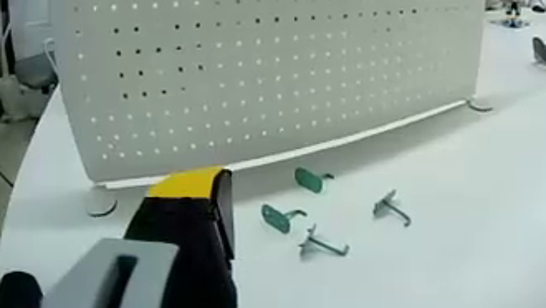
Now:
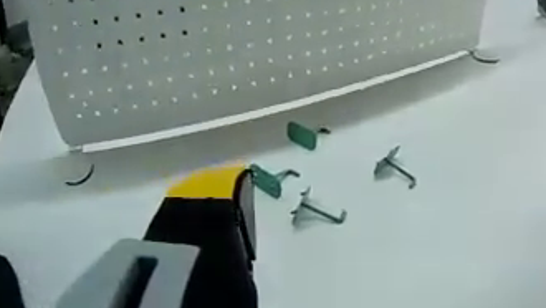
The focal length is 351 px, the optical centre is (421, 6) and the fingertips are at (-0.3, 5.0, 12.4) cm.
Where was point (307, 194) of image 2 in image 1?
[313, 231]
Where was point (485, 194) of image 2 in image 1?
[476, 232]
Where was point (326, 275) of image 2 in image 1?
[329, 299]
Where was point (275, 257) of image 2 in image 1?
[282, 284]
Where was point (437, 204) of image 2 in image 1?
[433, 241]
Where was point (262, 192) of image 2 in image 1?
[272, 228]
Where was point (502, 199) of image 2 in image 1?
[491, 236]
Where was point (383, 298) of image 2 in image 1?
out of view
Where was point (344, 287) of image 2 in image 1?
out of view
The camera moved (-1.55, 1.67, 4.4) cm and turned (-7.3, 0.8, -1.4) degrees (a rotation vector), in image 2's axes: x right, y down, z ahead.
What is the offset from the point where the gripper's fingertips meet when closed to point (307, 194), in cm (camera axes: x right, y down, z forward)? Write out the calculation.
Same point in image 1: (313, 231)
Lens distortion: too large to triangulate
Depth: about 28.3 cm
Right of the camera: about -10.8 cm
Down from the camera: about 17.7 cm
From the fingertips = (right, down, depth) - fingertips = (-10.8, 17.7, 28.3) - (-0.3, 5.0, 12.4) = (-10.5, 12.7, 15.9) cm
Is that point where the fingertips would close? no
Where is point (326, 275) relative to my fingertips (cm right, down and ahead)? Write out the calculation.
Same point in image 1: (329, 299)
Lens distortion: too large to triangulate
Depth: about 20.6 cm
Right of the camera: about -7.4 cm
Down from the camera: about 21.0 cm
From the fingertips = (right, down, depth) - fingertips = (-7.4, 21.0, 20.6) - (-0.3, 5.0, 12.4) = (-7.1, 16.0, 8.2) cm
Is that point where the fingertips would close? no
